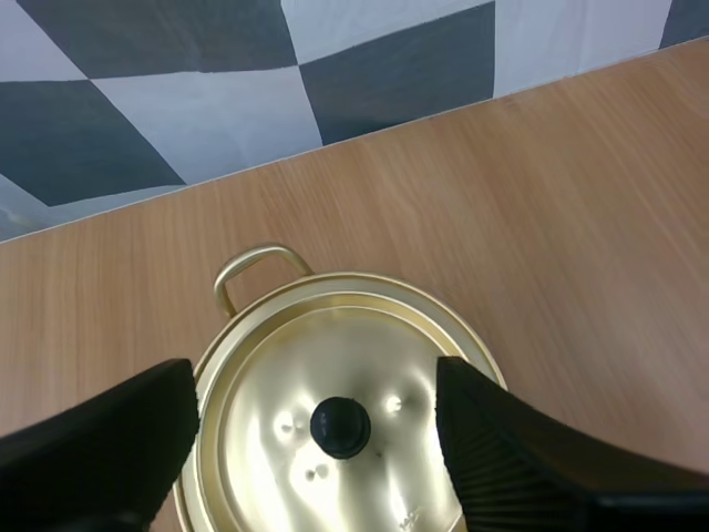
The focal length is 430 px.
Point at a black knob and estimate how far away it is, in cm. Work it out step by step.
Location: (340, 427)
Endpoints: (320, 446), (361, 406)
Span in pixels = sqrt((361 - 320)**2 + (446 - 406)**2) = 57 px
Physical span ~ 2.5 cm
Distance from the camera = focal length * physical span / span in pixels = 430 * 2.5 / 57 = 18.9 cm
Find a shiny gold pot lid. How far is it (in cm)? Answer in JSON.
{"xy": [360, 337], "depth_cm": 24.0}
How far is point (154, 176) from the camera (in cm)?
43.4
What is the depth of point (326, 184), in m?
0.36
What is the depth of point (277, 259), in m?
0.34
